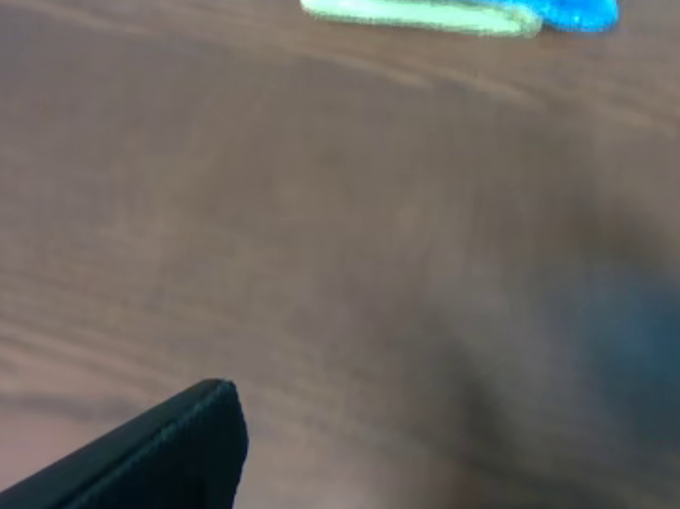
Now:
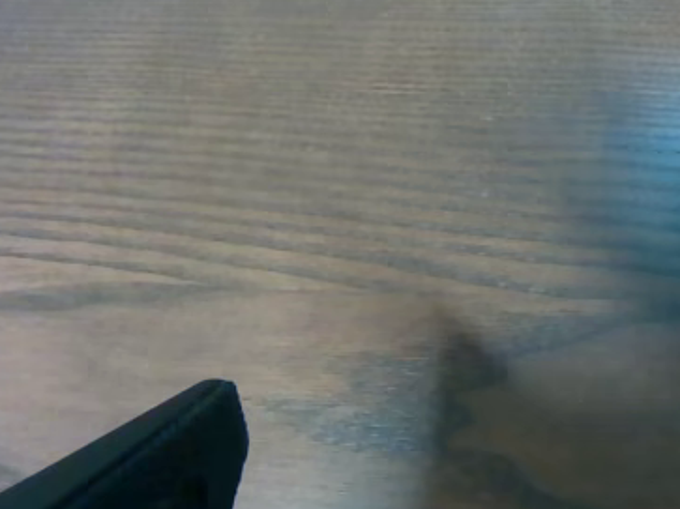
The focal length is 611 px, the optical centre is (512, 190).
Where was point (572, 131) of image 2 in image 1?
[566, 329]
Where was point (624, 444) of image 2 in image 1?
out of view
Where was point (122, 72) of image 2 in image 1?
[180, 193]
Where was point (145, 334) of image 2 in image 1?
hidden
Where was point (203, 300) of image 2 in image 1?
hidden
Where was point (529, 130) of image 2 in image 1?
[530, 320]
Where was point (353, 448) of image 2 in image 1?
out of view
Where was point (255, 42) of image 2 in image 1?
[304, 189]
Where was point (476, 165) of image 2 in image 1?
[480, 346]
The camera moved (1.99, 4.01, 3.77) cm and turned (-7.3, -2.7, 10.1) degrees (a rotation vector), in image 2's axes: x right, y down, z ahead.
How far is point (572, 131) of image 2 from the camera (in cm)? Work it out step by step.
Same point in image 1: (566, 329)
Lens distortion: small
Without the rotation = (566, 329) rotated by (7.3, 2.7, -10.1) degrees = (610, 236)
Parallax in y = 236 - 131 = 105 px
Pixels from centre = 236 - 190 = 46 px
Depth = (focal length * move down - pixels from centre * move ahead) / parallax = (611 * 4.01 - 46 * 3.77) / 105 = (2450.11 - 173.42) / 105 = 2276.69 / 105 = 21.7 cm
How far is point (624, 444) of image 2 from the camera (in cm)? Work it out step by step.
Same point in image 1: out of view, so can't triangulate
Depth by eye ~ 16.8 cm
